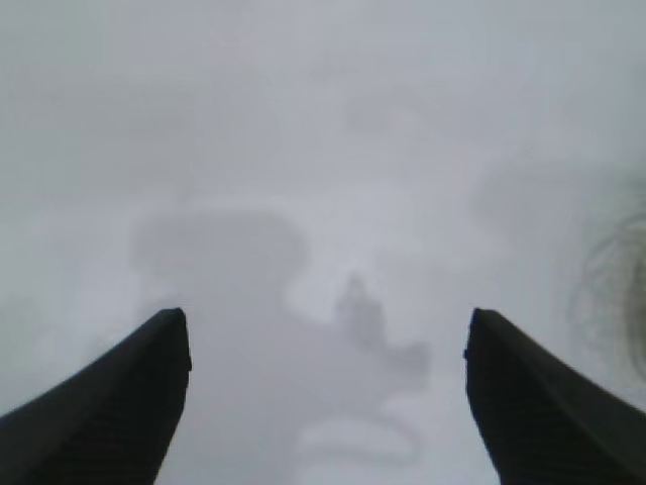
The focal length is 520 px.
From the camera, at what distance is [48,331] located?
0.266 metres

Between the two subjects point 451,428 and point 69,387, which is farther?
point 451,428

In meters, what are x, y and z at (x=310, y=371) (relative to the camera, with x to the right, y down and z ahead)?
(-0.010, 0.073, 0.269)

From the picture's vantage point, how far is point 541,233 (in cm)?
27.9

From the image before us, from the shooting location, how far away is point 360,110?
11.06 inches

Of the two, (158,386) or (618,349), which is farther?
(618,349)

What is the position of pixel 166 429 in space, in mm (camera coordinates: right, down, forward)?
(-34, 42, 109)

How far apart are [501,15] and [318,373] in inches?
8.51

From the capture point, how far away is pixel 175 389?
0.372 ft

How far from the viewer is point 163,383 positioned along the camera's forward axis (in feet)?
0.347

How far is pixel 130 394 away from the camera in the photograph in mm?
91

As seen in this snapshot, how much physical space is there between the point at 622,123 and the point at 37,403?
30.1 cm

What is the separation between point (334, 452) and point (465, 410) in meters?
0.070

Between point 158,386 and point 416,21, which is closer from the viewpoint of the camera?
point 158,386

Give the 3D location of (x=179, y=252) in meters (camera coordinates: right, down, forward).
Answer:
(-0.078, 0.012, 0.272)

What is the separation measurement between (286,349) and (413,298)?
0.233 feet

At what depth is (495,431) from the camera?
108 mm

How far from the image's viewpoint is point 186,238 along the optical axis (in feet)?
0.893

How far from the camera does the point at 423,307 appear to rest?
274mm

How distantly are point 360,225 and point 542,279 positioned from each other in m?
0.100

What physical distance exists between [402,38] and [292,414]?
0.679ft
